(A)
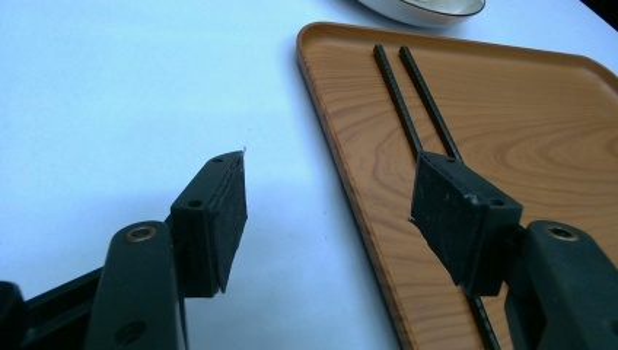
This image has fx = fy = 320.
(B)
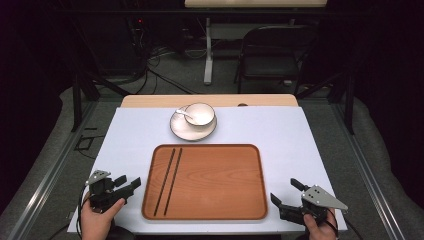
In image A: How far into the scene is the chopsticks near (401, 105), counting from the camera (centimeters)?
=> about 21.2 centimeters
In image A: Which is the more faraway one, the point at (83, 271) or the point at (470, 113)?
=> the point at (470, 113)
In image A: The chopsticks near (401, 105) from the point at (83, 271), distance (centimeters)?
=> about 19.2 centimeters
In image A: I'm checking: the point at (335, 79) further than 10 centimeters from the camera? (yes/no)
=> yes
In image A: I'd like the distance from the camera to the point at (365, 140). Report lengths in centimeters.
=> about 18.9 centimeters
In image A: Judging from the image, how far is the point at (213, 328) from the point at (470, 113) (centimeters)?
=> about 22.4 centimeters
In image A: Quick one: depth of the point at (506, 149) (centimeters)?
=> about 22.7 centimeters
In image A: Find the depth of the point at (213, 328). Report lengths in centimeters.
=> about 11.6 centimeters
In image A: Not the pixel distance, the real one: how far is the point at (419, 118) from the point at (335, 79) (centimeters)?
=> about 6.3 centimeters
